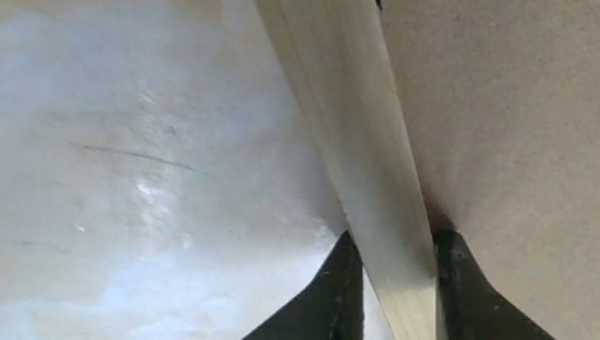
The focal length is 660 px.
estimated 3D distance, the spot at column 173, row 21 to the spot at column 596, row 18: 2.8 inches.
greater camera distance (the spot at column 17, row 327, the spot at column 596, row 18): The spot at column 17, row 327.
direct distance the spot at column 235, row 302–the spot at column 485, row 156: 2.8 inches.
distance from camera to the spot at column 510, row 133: 5.0 inches.
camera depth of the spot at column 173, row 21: 4.0 inches.
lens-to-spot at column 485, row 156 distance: 5.1 inches.
